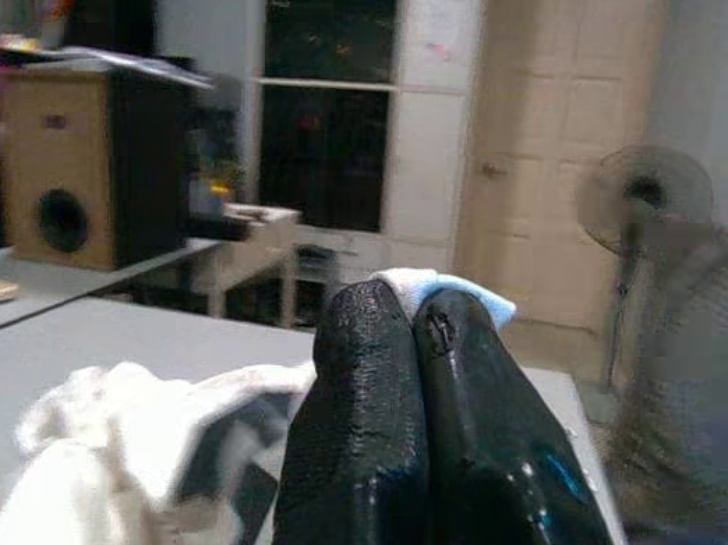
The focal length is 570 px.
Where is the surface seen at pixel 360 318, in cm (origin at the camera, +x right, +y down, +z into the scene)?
(0.0, 0.7, 7.9)

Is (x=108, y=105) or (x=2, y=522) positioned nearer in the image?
(x=2, y=522)

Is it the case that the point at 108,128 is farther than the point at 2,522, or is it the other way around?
the point at 108,128

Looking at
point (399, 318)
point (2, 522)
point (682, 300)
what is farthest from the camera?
point (682, 300)

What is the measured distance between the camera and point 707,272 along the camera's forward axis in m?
0.852

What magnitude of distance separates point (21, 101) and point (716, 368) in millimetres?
1206

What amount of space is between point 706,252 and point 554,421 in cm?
93.3

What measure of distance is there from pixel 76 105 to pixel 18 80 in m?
0.115

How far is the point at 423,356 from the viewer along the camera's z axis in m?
0.076

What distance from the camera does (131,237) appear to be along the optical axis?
1.018 meters

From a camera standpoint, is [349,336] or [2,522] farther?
[2,522]

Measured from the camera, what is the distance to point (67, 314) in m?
0.811

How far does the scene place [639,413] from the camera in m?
0.979

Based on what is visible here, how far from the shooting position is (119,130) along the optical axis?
0.949m

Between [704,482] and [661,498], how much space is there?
0.082 metres

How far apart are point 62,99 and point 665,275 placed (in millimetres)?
1024

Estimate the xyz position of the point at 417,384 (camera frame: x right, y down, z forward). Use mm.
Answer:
(7, 14, 71)

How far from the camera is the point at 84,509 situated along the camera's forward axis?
30.0cm

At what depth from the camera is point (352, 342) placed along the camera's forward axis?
7.3cm

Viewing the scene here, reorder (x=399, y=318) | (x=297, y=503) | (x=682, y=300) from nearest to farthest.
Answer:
(x=297, y=503) < (x=399, y=318) < (x=682, y=300)

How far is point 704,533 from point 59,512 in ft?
3.185

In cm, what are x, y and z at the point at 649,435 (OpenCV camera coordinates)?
(49.0, 28.1, 96.8)

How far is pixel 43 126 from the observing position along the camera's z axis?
3.096ft
